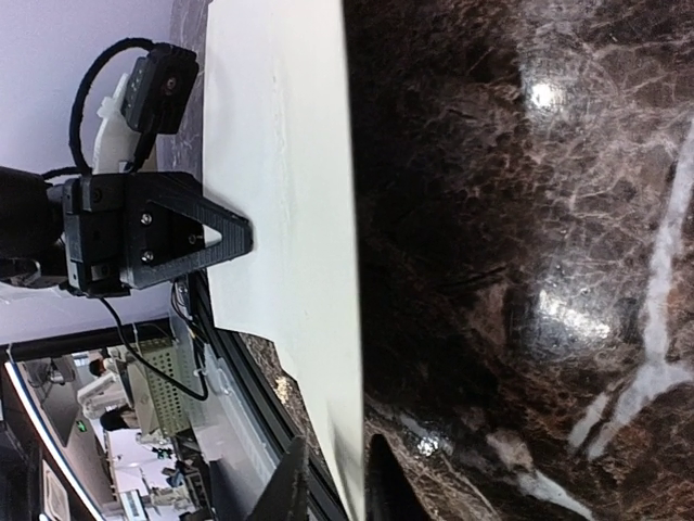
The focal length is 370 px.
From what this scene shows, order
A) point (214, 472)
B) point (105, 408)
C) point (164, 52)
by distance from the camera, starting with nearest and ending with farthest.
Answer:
point (164, 52), point (214, 472), point (105, 408)

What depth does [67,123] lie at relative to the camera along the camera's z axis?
1.494ft

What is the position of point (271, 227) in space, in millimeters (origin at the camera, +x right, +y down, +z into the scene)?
(-29, -15, 163)

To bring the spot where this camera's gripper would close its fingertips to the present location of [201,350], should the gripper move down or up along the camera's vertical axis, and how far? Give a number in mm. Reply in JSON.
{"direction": "down", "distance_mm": 51}

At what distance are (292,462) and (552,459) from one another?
0.060 meters

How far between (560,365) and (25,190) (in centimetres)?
28.5

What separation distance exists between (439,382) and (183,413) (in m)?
0.871

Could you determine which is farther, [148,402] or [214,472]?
[148,402]

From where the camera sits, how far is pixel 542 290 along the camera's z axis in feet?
0.221

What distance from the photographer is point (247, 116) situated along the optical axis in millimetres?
160

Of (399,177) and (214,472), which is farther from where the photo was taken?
(214,472)

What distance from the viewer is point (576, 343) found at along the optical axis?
2.42 inches

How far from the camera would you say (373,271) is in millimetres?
116

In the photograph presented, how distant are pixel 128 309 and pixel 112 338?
7.0 cm

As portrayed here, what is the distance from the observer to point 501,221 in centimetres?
7.4

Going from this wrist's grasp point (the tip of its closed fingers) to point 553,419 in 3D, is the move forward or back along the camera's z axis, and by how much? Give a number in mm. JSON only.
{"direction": "back", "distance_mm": 27}

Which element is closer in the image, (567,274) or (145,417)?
(567,274)

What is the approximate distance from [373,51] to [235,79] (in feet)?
0.300

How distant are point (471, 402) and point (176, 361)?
0.770 m

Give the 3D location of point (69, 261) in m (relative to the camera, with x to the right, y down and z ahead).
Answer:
(-0.153, 0.000, 0.175)

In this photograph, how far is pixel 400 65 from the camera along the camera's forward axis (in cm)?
9.1

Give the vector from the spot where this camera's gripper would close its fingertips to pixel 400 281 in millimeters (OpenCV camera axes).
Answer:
(18, -46, 12)

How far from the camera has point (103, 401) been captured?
105.3 centimetres

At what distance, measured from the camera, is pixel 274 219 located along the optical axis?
0.522 ft

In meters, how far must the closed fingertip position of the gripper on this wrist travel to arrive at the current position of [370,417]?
0.038

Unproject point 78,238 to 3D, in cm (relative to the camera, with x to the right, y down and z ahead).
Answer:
(-14.0, -1.3, 16.8)

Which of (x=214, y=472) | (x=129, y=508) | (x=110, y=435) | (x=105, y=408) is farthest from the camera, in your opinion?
(x=110, y=435)
